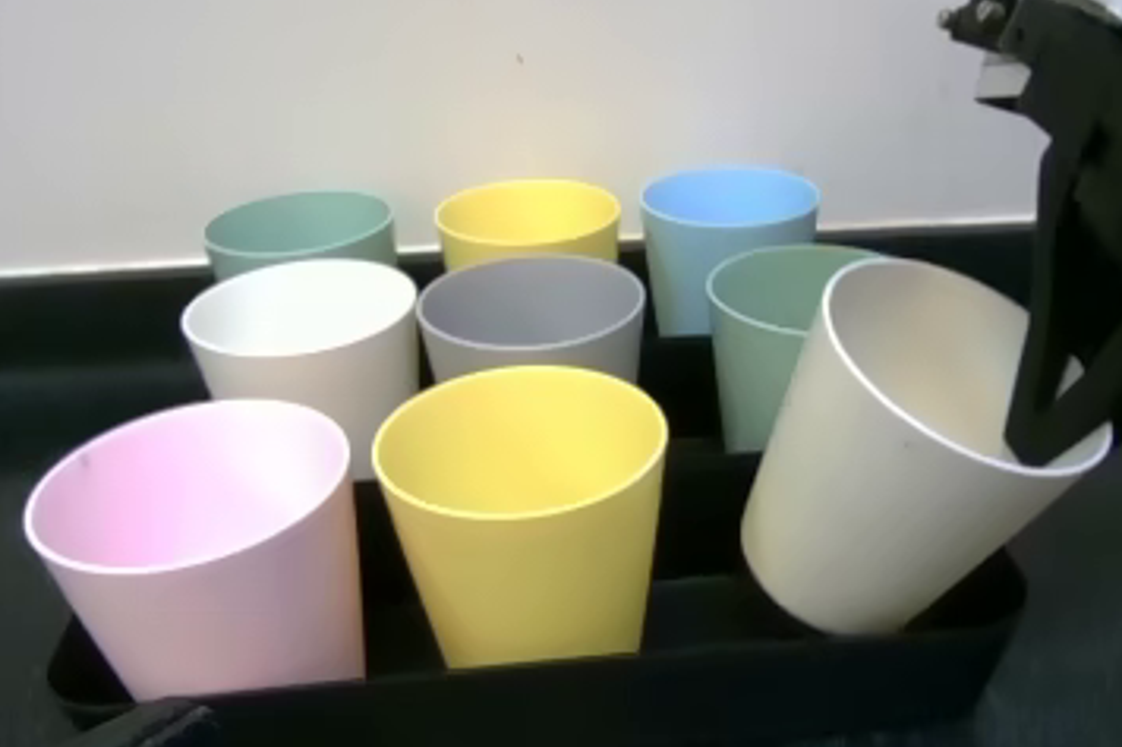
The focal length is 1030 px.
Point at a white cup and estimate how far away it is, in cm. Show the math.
Position in the image: (884, 483)
Endpoints: (803, 345), (985, 559)
Size in the image = √((985 - 803)² + (559 - 345)²) = 281 px
Actual size ≈ 7.0 cm
Depth = focal length × actual size / size in the image = 1030 × 7.0 / 281 = 25.7 cm
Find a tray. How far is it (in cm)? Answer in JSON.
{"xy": [613, 710], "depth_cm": 26.9}
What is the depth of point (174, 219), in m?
0.461
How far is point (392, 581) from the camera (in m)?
0.331
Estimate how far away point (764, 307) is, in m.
0.360
